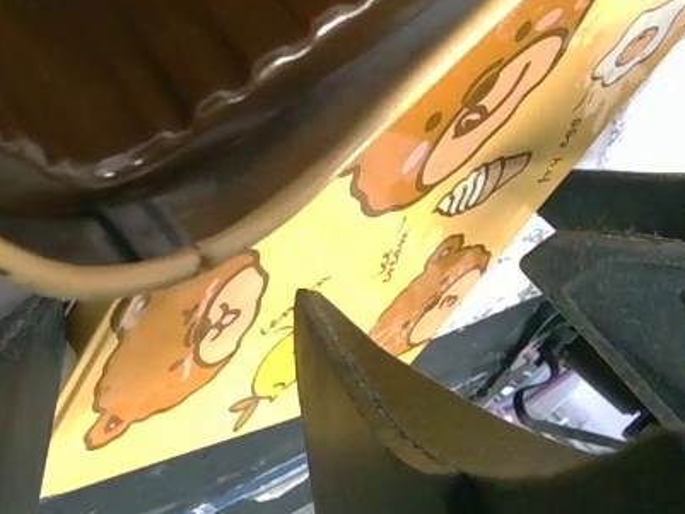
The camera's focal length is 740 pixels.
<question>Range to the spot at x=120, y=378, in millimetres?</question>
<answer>160 mm</answer>
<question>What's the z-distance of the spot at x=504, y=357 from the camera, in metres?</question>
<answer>0.48 m</answer>
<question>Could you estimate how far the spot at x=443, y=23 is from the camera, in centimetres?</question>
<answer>6 cm</answer>
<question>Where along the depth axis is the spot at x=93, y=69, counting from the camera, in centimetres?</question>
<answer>6 cm</answer>
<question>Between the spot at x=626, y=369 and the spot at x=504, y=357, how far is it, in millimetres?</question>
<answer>285 mm</answer>
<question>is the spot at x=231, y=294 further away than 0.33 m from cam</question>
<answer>no</answer>
